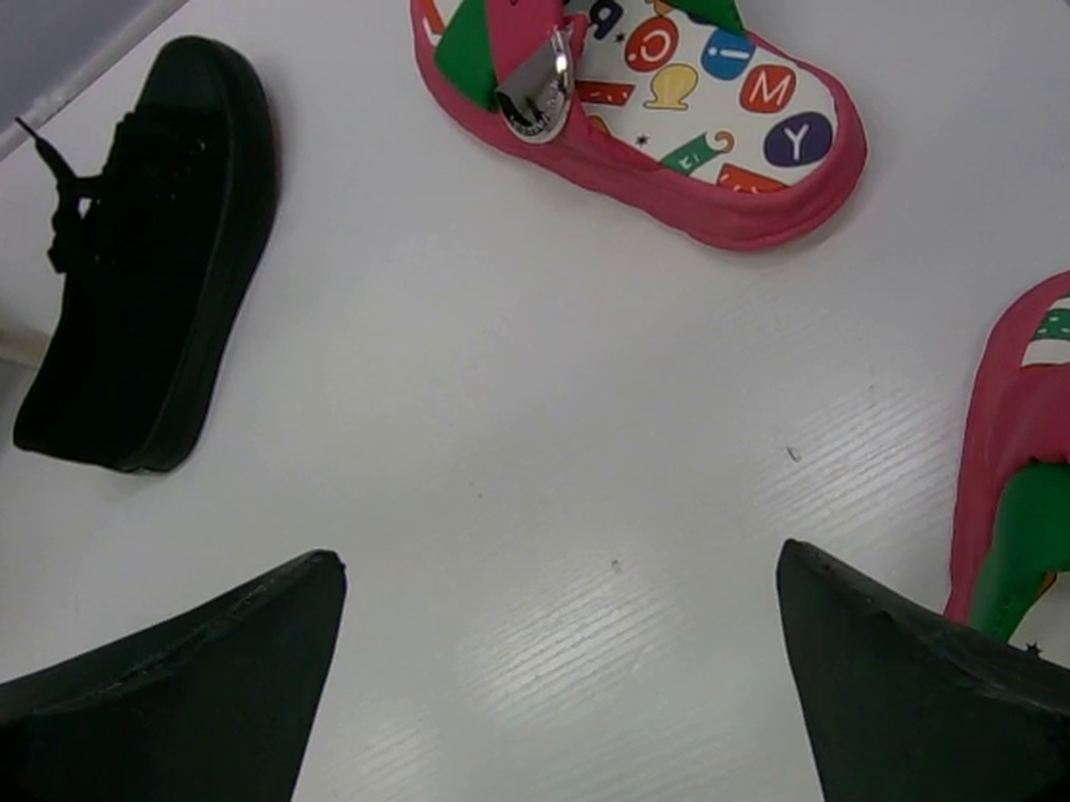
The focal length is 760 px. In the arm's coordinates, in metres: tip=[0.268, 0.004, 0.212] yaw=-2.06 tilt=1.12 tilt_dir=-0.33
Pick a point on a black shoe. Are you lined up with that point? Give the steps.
Black shoe: at (156, 263)
Where the gripper would land, going straight down: (722, 602)
Offset right in the image ≈ -0.276 m
Offset up in the image ≈ 0.180 m
Image right, in the arm's axes = (cos(yaw), sin(yaw)) = (cos(-2.06), sin(-2.06)) = (-0.470, -0.883)
Image up, in the arm's axes = (-sin(yaw), cos(yaw)) = (0.883, -0.470)
Move = offset right × image right + offset up × image up = -0.276 × (-0.470, -0.883) + 0.180 × (0.883, -0.470) = (0.289, 0.159) m
Goal = tip + move = (0.268, 0.004) + (0.289, 0.159) = (0.557, 0.163) m
Length of the move = √(0.289² + 0.159²) = 0.330 m
Lined up (within 0.02 m)? 0.330 ≥ 0.02, so no
